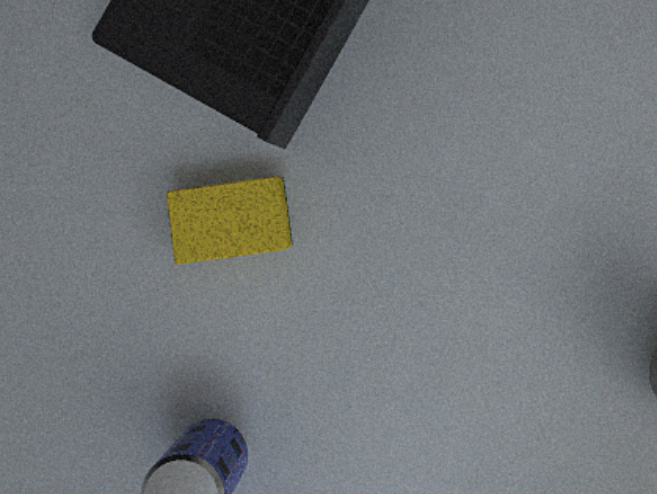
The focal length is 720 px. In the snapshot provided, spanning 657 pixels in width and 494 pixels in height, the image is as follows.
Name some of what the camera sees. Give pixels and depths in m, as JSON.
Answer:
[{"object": "can", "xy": [195, 479], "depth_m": 0.652}, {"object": "sponge", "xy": [229, 220], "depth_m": 0.706}]

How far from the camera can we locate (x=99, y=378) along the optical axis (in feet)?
2.52

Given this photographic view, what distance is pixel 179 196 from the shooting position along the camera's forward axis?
709mm

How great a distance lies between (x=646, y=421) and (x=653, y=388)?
3.9cm

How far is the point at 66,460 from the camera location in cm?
77.7

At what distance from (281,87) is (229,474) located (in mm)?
371

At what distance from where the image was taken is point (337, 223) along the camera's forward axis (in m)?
0.74

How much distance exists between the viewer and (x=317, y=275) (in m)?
0.74

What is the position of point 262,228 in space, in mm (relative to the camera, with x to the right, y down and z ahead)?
(-64, -20, 704)

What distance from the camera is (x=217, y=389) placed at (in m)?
0.76

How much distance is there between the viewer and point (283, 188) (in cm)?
72.2

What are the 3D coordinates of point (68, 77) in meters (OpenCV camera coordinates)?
(-0.272, -0.178, 0.752)

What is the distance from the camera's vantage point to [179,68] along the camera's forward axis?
2.390 feet
